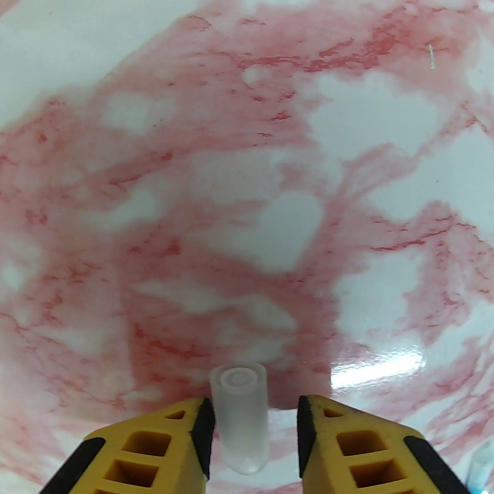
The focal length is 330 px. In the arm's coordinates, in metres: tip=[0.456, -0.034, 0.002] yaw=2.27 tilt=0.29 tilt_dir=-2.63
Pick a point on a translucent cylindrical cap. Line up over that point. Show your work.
Translucent cylindrical cap: pixel (237, 386)
Spot straight below the gripper: (234, 399)
Gap right in the image ≈ 0.000 m
Gap up in the image ≈ 0.013 m
Image right, in the arm's axes = (cos(yaw), sin(yaw)) = (cos(2.27), sin(2.27)) = (-0.644, 0.765)
Image up, in the arm's axes = (-sin(yaw), cos(yaw)) = (-0.765, -0.644)
Move = gap right × image right + gap up × image up = 0.000 × (-0.644, 0.765) + 0.013 × (-0.765, -0.644) = (-0.010, -0.008) m
Target = tip + move = (0.456, -0.034) + (-0.010, -0.008) = (0.446, -0.042) m
Length of the move = √((-0.010)² + (-0.008)²) = 0.013 m
Lined up to begin with (within 0.02 m)? 0.013 < 0.02, so yes
